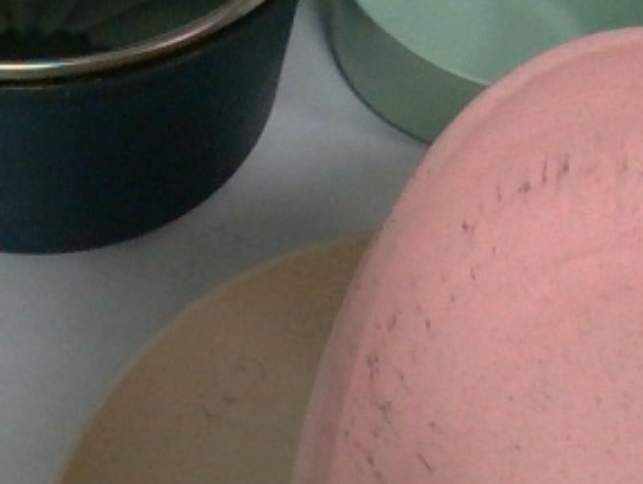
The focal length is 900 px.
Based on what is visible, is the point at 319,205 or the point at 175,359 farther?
the point at 319,205

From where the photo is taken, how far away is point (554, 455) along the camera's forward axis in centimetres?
14.3

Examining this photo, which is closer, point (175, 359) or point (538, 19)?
point (175, 359)

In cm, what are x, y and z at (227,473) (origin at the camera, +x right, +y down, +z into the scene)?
(-2.3, 5.8, 21.8)

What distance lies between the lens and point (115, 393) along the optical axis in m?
0.207

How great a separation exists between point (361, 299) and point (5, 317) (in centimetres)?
18.0

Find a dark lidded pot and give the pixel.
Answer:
(7, 16)

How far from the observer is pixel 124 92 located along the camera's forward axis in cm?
20.7

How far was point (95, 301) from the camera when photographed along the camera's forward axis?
259mm

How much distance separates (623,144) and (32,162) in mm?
133

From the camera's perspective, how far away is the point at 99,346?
0.822 feet

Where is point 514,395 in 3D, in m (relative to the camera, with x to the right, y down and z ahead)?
(0.030, 0.024, 0.144)

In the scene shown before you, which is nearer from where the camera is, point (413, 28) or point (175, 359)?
point (175, 359)

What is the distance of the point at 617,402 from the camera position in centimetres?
15.5

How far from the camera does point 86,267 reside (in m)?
0.264

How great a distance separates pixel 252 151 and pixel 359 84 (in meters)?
0.048

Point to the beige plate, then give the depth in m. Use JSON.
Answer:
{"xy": [164, 467], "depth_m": 0.210}

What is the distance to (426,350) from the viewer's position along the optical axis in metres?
0.135
